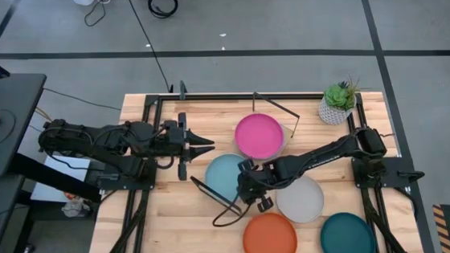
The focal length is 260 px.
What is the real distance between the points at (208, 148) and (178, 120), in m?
0.111
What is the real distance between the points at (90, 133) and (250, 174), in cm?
43.3
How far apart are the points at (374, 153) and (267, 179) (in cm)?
29.7
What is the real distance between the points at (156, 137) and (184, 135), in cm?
7.4
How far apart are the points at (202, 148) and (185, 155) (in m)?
0.051
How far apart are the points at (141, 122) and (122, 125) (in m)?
0.040
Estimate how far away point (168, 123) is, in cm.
63.5
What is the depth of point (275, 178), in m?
0.773
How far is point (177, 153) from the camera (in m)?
0.672
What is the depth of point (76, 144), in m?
0.783
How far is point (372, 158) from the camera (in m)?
0.688
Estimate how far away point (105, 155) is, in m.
0.846
